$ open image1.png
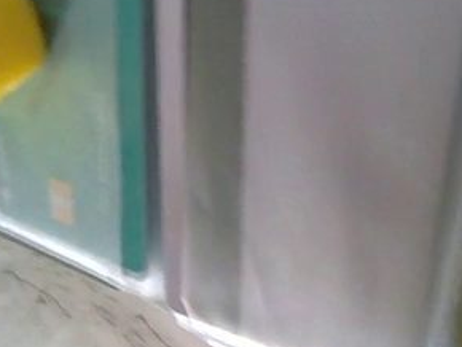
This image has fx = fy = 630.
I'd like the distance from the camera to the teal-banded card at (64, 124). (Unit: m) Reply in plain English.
The teal-banded card at (64, 124) lies at roughly 0.140 metres from the camera.
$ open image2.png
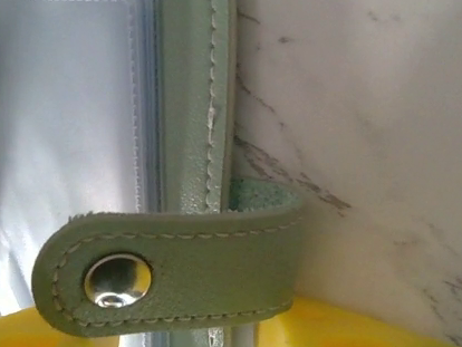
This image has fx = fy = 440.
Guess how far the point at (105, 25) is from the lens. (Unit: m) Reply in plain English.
The scene depth at the point at (105, 25) is 0.081 metres.
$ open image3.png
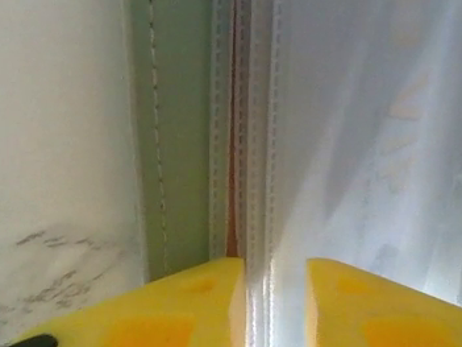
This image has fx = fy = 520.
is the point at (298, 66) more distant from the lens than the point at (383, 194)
No.
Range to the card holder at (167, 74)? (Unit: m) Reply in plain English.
Judging by eye, the card holder at (167, 74) is 0.073 metres from the camera.
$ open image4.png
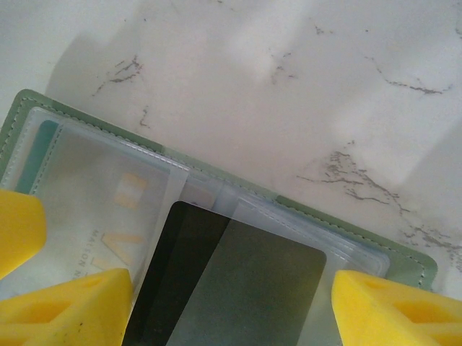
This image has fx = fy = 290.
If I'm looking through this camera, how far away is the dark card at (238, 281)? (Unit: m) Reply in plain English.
The range from the camera to the dark card at (238, 281) is 0.098 metres.
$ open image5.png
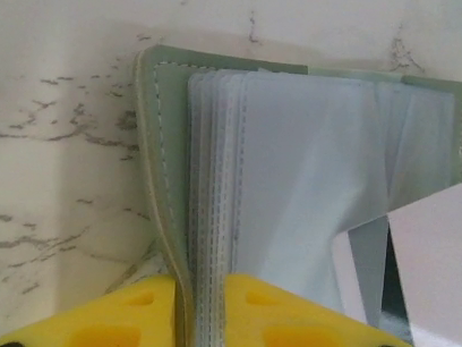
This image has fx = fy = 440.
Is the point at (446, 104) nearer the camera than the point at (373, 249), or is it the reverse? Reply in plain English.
Between the point at (446, 104) and the point at (373, 249), the one that comes first in depth is the point at (373, 249).
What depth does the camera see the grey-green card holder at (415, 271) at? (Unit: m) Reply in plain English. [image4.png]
The grey-green card holder at (415, 271) lies at roughly 0.097 metres from the camera.
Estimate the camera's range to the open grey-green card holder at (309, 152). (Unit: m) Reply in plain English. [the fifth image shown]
Relative to the camera, the open grey-green card holder at (309, 152) sits at a depth of 0.107 metres.
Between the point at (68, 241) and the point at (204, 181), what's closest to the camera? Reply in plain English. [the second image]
Between the point at (68, 241) and the point at (204, 181), the one more in the foreground is the point at (68, 241).
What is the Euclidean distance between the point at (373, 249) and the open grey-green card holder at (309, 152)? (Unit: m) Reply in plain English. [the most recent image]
The open grey-green card holder at (309, 152) lies at a distance from the point at (373, 249) of about 0.036 metres.
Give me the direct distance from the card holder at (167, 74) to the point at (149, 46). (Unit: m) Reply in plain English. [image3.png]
The card holder at (167, 74) and the point at (149, 46) are 0.005 metres apart.
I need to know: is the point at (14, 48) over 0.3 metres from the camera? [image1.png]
No.
